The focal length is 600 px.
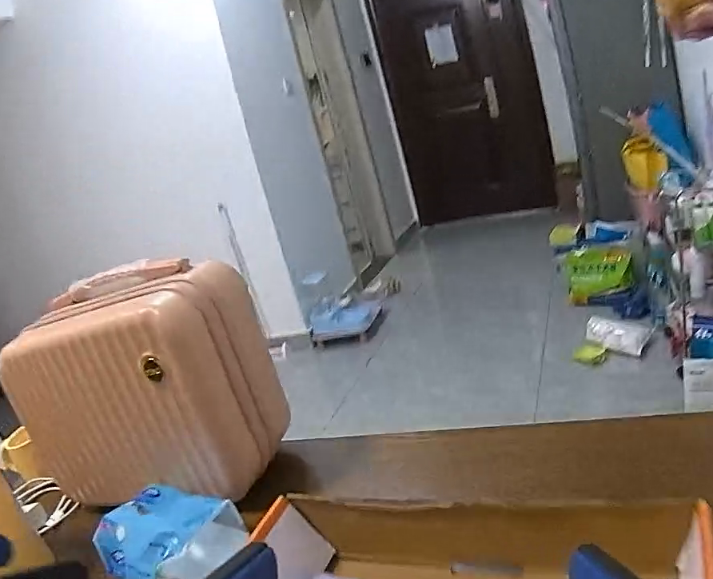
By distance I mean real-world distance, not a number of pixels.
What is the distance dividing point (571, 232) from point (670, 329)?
45.53 inches

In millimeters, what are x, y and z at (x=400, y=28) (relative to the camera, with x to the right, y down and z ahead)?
(287, -2064, 4342)

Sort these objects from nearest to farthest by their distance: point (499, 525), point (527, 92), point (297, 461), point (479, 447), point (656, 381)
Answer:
point (499, 525), point (479, 447), point (297, 461), point (656, 381), point (527, 92)

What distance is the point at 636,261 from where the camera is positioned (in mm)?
2438

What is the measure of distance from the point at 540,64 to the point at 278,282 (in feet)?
8.727

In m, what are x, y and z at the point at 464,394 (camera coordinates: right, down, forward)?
(0.401, 0.387, 2.157)

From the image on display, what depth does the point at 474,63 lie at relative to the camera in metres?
4.264

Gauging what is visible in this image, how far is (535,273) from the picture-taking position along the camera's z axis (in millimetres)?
3190

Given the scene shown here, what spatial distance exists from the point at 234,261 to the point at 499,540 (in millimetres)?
2689

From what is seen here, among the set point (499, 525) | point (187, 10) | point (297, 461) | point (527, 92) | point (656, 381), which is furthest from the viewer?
point (527, 92)

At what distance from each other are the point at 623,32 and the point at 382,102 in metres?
2.339

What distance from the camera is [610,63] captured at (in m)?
2.478

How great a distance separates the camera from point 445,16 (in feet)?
13.785

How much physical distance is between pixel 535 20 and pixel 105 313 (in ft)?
14.105

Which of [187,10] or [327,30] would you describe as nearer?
[187,10]

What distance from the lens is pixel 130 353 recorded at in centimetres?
52.7

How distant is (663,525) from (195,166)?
2.788 meters

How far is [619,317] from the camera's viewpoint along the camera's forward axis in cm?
238.5

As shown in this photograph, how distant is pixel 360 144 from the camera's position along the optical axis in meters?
4.018

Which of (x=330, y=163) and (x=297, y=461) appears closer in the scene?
(x=297, y=461)

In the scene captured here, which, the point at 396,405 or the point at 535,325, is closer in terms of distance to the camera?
the point at 396,405

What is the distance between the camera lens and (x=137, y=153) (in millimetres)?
2888

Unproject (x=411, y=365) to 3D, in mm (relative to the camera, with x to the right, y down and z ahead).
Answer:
(233, 325, 2521)
